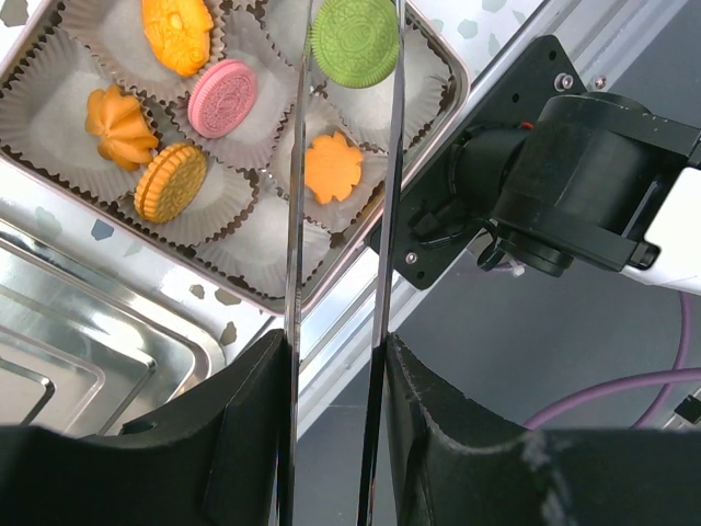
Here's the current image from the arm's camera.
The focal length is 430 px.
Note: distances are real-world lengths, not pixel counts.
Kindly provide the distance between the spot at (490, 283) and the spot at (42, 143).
around 327 millimeters
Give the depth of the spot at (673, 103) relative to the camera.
around 367 millimeters
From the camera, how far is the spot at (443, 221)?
around 318 millimeters
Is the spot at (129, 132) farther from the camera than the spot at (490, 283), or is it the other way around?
the spot at (490, 283)
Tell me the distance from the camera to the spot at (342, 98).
around 262 millimeters
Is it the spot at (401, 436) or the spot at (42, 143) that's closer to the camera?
the spot at (401, 436)
